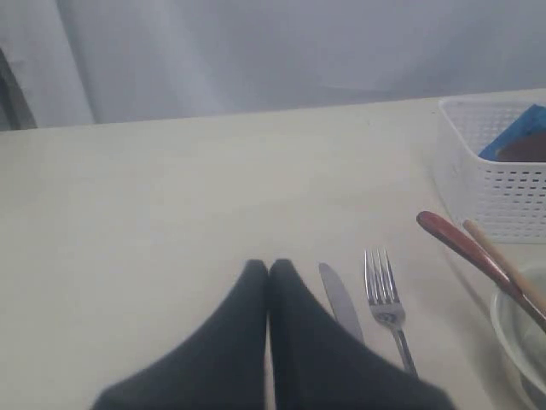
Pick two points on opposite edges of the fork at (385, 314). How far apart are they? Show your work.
True size ≈ 2.5 cm
Endpoints: (375, 318), (403, 309)
Apparent size = √((403 − 375)² + (318 − 309)²) = 29 px
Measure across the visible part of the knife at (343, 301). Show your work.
True size ≈ 1.8 cm
Endpoints: (331, 307), (351, 299)
Apparent size = √((351 − 331)² + (307 − 299)²) = 22 px
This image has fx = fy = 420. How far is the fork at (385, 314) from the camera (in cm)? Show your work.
Depth = focal length × true size / apparent size = 420 × 2.5 / 29 = 36.2 cm
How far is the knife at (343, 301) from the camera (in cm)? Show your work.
Depth = focal length × true size / apparent size = 420 × 1.8 / 22 = 34.4 cm
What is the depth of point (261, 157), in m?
0.572
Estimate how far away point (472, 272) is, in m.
0.374
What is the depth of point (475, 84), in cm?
86.3
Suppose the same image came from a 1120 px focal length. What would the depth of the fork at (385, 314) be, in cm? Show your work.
Depth = focal length × true size / apparent size = 1120 × 2.5 / 29 = 96.6 cm
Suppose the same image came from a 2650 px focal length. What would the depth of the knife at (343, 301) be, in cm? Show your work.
Depth = focal length × true size / apparent size = 2650 × 1.8 / 22 = 216.8 cm
